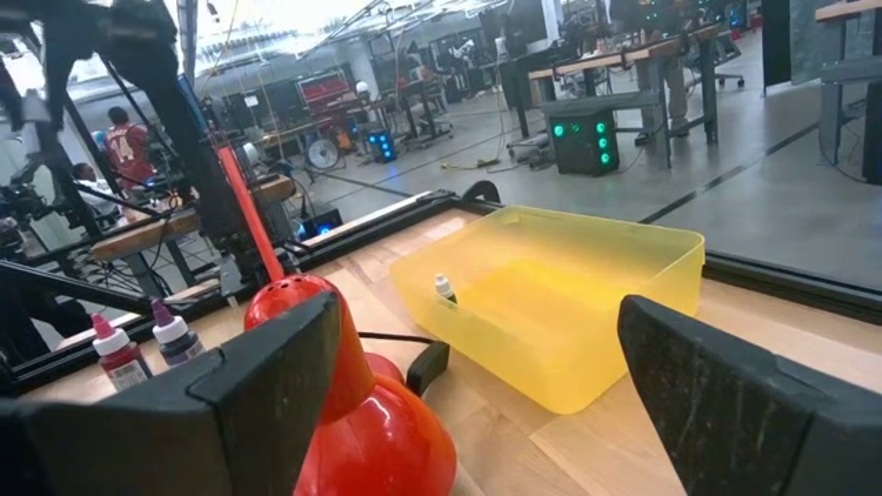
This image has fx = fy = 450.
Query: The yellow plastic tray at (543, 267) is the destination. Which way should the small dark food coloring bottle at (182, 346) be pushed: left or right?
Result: right
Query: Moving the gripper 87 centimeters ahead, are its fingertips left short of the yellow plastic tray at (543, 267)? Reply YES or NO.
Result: NO
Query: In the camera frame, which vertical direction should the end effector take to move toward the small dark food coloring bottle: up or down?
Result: down
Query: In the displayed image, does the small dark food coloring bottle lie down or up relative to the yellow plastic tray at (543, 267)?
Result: down
